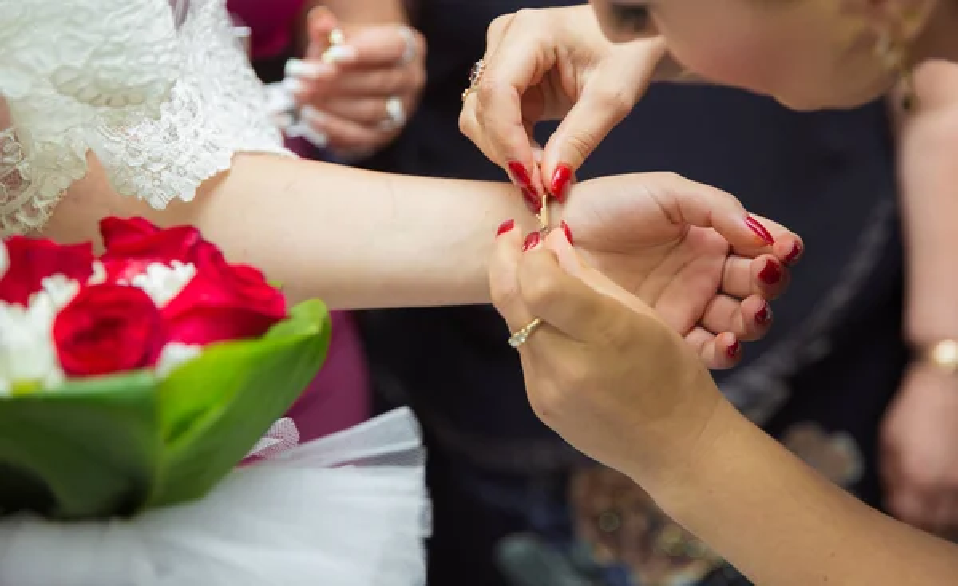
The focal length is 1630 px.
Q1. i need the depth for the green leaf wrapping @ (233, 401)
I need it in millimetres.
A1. Approx. 736 mm.

